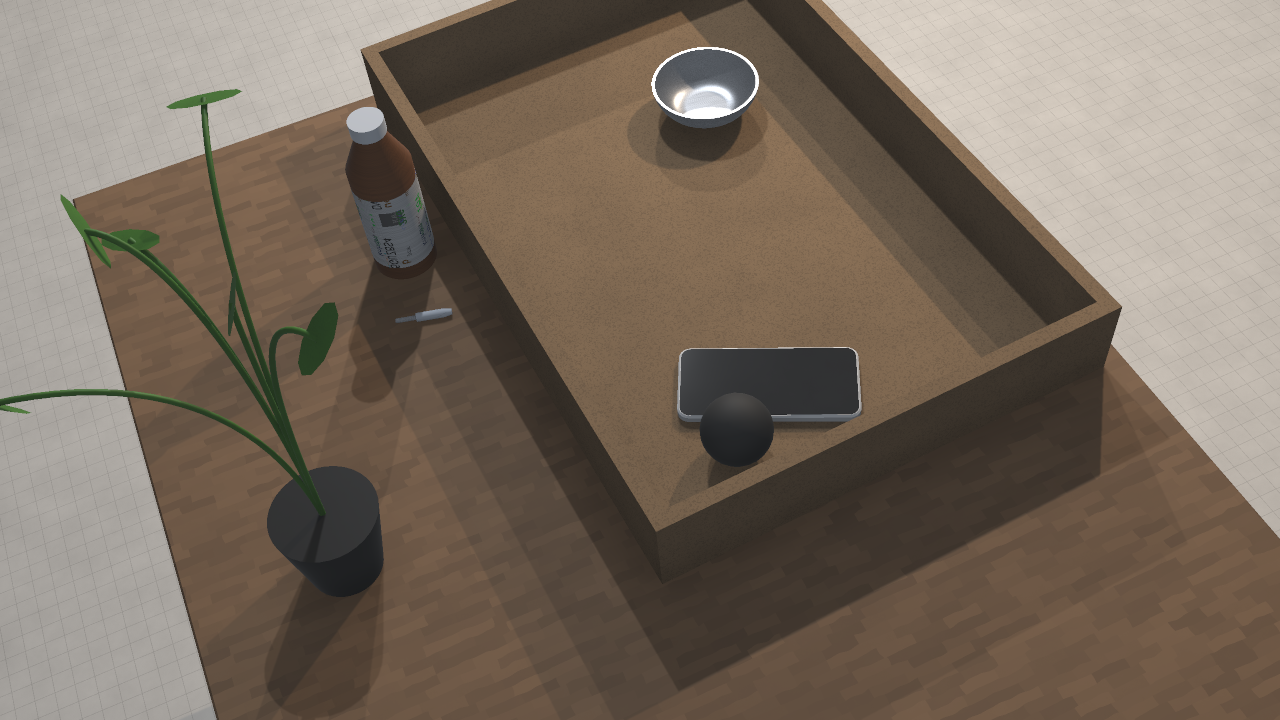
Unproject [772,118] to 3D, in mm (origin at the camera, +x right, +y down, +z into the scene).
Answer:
(125, -227, 1335)

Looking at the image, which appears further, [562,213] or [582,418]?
[562,213]

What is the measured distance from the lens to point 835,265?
1.218 meters

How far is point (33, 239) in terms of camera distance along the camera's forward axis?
2.314m

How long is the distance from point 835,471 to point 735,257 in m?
0.259

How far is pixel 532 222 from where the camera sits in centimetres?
127.5

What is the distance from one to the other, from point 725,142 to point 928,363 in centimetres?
30.9

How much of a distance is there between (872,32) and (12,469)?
155.9 cm

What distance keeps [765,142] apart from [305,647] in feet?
2.018

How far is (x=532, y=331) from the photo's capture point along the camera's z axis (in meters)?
1.107

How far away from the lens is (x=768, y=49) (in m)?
1.396

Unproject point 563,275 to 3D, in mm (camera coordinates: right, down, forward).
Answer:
(-66, -73, 1234)

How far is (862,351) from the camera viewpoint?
1159mm

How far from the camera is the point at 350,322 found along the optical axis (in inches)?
48.11

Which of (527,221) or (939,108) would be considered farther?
(939,108)

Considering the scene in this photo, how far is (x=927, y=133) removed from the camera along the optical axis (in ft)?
3.990

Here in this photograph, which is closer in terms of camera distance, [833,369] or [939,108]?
[833,369]
